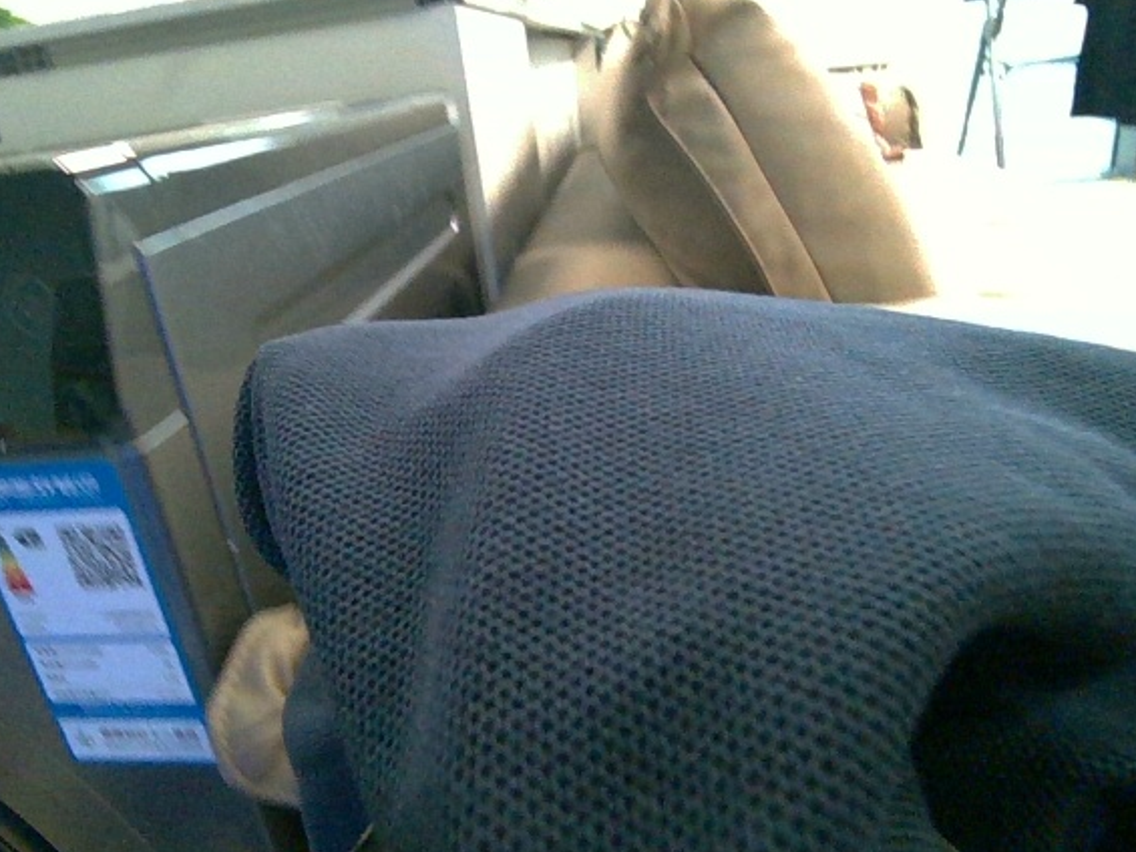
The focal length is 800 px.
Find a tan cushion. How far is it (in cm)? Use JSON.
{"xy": [738, 165], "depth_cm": 52.1}
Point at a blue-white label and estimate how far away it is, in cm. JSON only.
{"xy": [55, 535], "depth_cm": 26.5}
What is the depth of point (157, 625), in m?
0.27
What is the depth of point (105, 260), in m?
0.23
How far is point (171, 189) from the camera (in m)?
0.27
